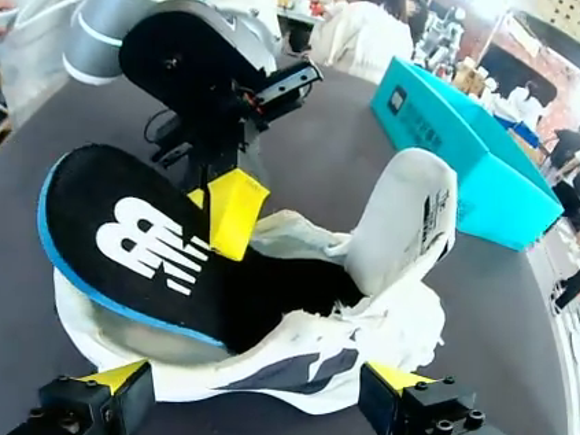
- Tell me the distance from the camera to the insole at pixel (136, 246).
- around 0.094 m
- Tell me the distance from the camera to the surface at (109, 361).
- around 0.107 m
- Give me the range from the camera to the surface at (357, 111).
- around 0.572 m
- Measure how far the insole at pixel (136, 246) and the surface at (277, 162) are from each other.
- around 0.287 m
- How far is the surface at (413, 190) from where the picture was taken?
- around 0.127 m
